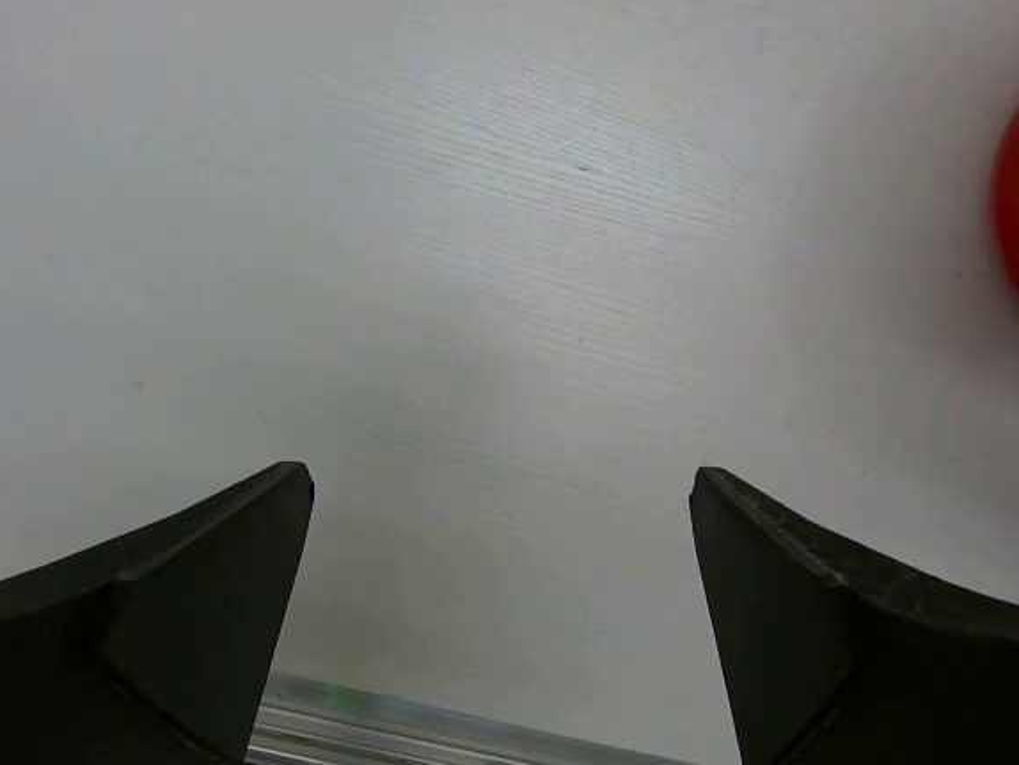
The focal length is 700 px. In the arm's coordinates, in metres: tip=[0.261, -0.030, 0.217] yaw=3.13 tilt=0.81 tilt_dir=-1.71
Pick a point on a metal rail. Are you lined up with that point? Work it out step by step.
Metal rail: pixel (432, 742)
Spot straight below the gripper: (460, 401)
Error right in the image ≈ -0.016 m
Error up in the image ≈ -0.185 m
Image right, in the arm's axes = (cos(yaw), sin(yaw)) = (cos(3.13), sin(3.13)) = (-1.000, 0.012)
Image up, in the arm's axes = (-sin(yaw), cos(yaw)) = (-0.012, -1.000)
Move = error right * image right + error up * image up = -0.016 * (-1.000, 0.012) + (-0.185) * (-0.012, -1.000) = (0.018, 0.185) m
Target = tip + move = (0.261, -0.030) + (0.018, 0.185) = (0.279, 0.155) m
Length of the move = sqrt(0.018^2 + 0.185^2) = 0.186 m
Lined up (within 0.02 m)? 0.186 >= 0.02, so no
